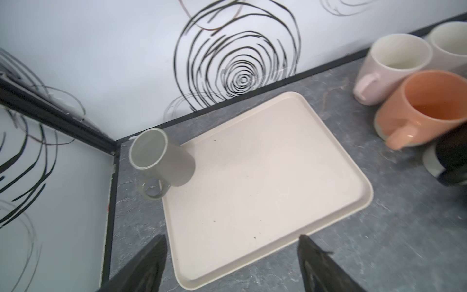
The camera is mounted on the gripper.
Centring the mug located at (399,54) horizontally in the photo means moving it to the left.
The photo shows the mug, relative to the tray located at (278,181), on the right.
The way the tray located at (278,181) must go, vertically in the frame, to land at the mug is up.
